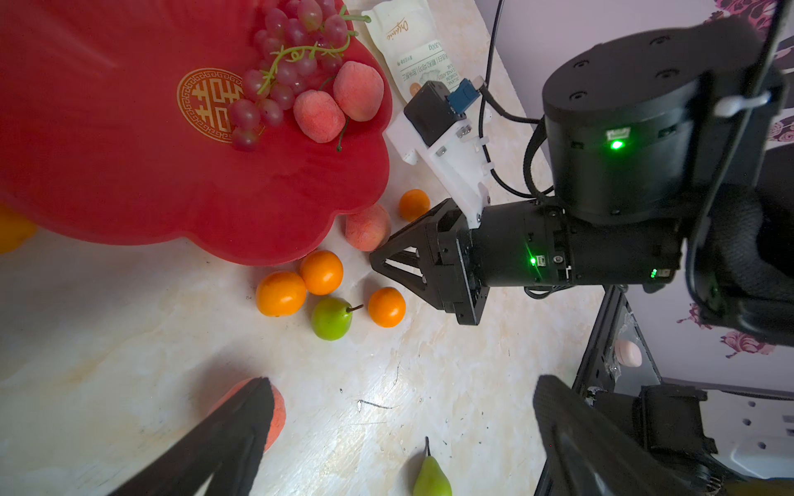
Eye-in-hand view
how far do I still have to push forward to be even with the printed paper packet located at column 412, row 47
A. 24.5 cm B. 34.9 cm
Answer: B.
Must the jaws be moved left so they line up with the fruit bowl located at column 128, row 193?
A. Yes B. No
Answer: A.
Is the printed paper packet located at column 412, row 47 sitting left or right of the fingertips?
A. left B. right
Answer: B.
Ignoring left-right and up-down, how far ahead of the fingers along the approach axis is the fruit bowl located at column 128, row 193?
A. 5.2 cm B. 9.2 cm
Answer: B.
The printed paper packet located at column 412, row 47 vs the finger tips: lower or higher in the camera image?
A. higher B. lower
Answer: A.
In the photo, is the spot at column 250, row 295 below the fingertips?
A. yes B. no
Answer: B.
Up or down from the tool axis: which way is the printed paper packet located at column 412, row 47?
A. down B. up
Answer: B.
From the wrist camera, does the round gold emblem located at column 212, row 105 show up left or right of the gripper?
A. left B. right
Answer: A.
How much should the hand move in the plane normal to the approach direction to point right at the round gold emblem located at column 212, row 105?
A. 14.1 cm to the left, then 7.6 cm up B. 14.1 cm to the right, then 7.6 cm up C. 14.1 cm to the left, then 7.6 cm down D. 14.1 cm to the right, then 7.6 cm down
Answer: A.
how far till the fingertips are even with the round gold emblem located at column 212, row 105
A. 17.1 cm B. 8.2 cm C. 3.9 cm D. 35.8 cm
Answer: A.
